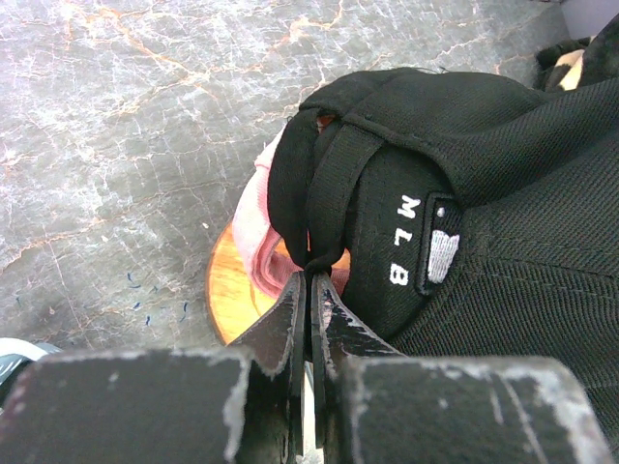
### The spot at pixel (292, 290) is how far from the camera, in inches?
It's 4.7 inches away.

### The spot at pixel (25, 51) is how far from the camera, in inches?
It's 10.6 inches away.

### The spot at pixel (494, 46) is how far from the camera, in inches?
It's 20.0 inches away.

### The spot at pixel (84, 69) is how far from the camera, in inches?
It's 11.2 inches away.

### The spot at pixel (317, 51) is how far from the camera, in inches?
It's 14.9 inches away.

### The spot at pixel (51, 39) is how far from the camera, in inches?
It's 10.9 inches away.

